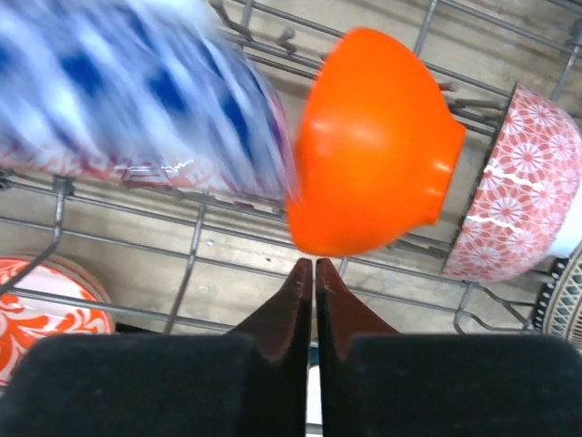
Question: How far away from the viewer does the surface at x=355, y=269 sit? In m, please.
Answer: Around 0.341 m.

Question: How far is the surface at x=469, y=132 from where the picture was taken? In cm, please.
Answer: Around 30.3 cm.

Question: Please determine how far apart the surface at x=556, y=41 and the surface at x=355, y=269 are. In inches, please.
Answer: Around 9.3 in.

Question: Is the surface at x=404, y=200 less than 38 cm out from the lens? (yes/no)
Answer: Yes.

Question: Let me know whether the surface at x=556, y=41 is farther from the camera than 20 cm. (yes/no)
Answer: Yes.

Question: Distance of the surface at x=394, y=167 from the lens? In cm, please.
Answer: Around 15.3 cm.

